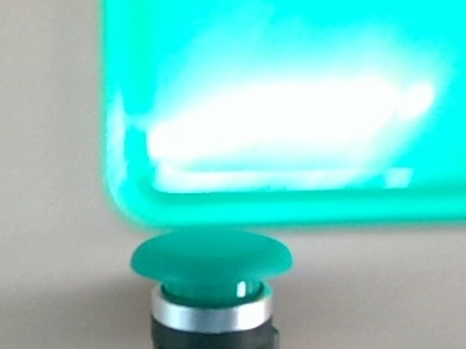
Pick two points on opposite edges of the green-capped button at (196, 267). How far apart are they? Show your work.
Real size ≈ 3.9 cm
Edges: (132, 267), (291, 267)
Apparent size = 291 - 132 = 159 px
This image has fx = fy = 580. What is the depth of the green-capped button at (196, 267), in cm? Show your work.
Depth = focal length · real size / apparent size = 580 · 3.9 / 159 = 14.2 cm
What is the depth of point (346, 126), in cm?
30.6
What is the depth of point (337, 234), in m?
0.303
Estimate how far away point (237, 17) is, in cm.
30.6
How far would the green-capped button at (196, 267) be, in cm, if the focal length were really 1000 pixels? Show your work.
Depth = focal length · real size / apparent size = 1000 · 3.9 / 159 = 24.5 cm
